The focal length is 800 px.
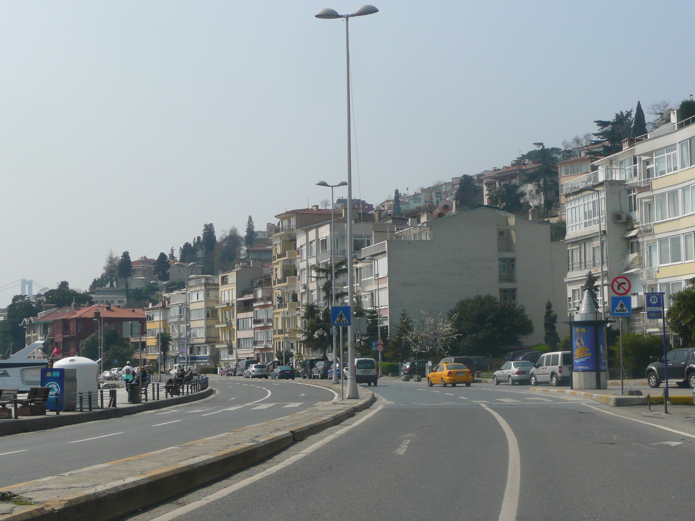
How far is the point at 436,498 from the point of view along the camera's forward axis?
329 inches

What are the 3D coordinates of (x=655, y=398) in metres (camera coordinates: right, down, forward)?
(9.42, 4.23, 24.59)

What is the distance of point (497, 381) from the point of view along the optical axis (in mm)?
50357

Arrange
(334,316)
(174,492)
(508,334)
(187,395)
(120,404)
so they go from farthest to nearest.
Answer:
1. (508,334)
2. (187,395)
3. (120,404)
4. (334,316)
5. (174,492)

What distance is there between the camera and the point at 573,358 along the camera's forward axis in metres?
34.0

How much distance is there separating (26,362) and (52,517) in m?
57.8

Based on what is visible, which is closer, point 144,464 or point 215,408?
point 144,464

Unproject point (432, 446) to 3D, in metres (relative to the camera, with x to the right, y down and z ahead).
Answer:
(1.41, 3.11, 13.34)

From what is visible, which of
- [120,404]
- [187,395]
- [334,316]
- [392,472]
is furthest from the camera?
[187,395]

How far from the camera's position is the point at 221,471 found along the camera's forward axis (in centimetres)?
998

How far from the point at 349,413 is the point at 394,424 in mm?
3033

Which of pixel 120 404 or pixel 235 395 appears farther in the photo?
pixel 235 395

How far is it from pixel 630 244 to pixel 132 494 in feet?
194

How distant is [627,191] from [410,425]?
163 ft

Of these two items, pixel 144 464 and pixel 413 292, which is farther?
pixel 413 292

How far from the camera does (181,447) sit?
11522 mm

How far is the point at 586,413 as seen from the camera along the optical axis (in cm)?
2136

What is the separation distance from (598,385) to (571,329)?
8.51 feet

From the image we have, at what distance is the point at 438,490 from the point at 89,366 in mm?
24393

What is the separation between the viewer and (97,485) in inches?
300

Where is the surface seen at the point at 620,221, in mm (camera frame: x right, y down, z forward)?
(20889, -3024, 61459)

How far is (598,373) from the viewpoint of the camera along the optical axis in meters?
33.6

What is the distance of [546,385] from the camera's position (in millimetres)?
44034
